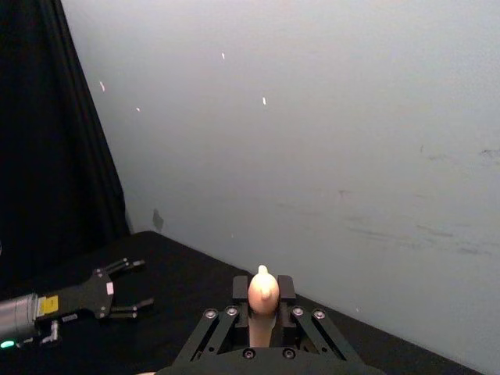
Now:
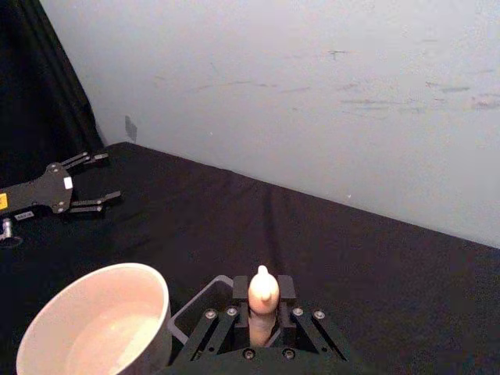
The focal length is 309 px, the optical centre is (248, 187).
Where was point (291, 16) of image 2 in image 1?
[307, 159]
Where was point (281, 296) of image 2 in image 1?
on the gripper
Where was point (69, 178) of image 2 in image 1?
[110, 283]
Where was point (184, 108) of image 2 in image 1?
[210, 211]
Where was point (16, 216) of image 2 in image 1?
[62, 318]
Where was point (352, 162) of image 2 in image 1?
[359, 280]
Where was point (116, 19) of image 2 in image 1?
[160, 135]
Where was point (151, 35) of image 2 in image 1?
[188, 152]
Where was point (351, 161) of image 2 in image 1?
[358, 279]
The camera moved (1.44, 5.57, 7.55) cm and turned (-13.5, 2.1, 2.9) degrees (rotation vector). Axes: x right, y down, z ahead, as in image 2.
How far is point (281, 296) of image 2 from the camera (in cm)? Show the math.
In image 1: it moves with the camera, so can't triangulate
Depth ~ 14.4 cm
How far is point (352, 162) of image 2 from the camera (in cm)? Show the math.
In image 1: (359, 280)
Lens distortion: small
Corrected for the turn = (359, 280) rotated by (13.5, -2.1, -2.9) degrees = (345, 199)
Shift in y = 199 - 162 = 37 px
Pixels from centre = 199 - 187 = 12 px
Depth = (focal length * move down - pixels from centre * move ahead) / shift = (309 * 5.57 - 12 * 7.55) / 37 = (1721.13 - 90.6) / 37 = 1630.53 / 37 = 44.1 cm
